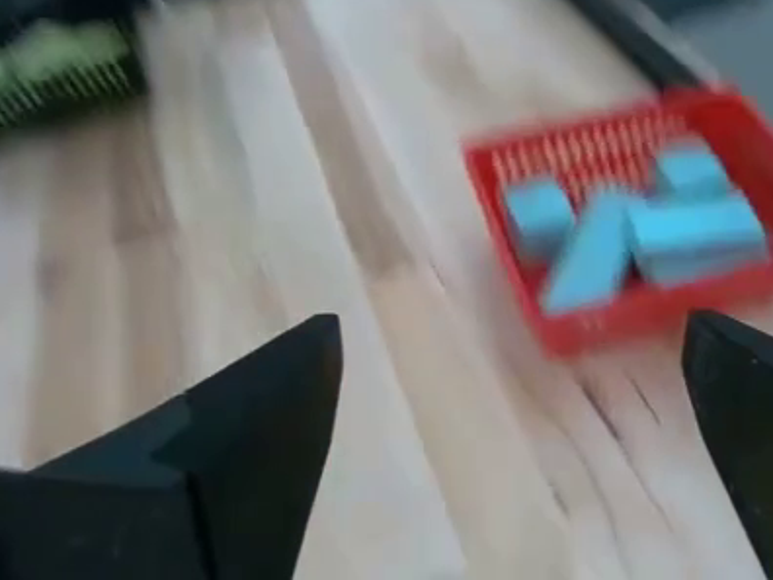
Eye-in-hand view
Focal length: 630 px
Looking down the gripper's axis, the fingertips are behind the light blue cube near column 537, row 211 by 20.1 centimetres.
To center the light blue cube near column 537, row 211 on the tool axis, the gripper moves 3.0 centimetres to the right and 4.4 centimetres down.
